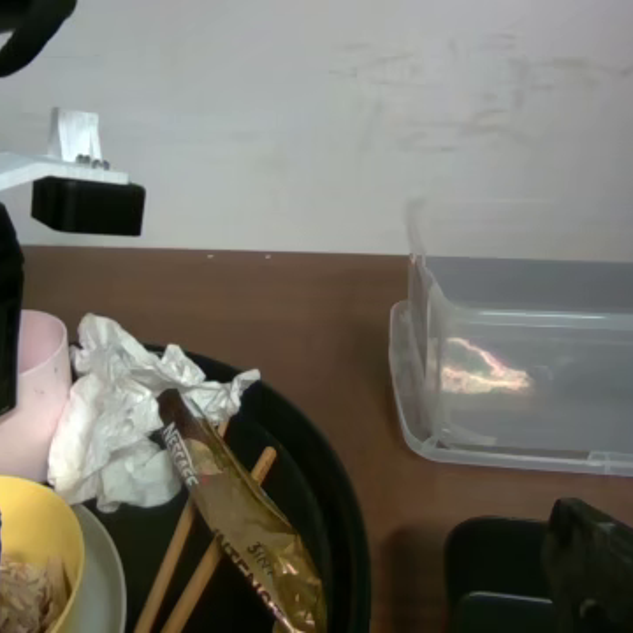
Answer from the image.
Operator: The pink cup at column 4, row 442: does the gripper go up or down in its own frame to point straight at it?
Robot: Down
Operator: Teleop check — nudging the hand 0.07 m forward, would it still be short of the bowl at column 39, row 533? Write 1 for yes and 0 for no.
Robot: 1
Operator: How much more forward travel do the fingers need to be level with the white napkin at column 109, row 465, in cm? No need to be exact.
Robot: 18 cm
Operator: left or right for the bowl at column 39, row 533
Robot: Left
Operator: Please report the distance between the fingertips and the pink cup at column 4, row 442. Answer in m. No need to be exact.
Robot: 0.24 m
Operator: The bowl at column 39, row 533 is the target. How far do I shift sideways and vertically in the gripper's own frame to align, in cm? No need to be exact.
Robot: Left by 10 cm and down by 13 cm
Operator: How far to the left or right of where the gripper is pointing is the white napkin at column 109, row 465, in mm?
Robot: Left by 87 mm
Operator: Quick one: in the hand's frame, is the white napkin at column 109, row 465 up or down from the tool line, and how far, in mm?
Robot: Down by 133 mm
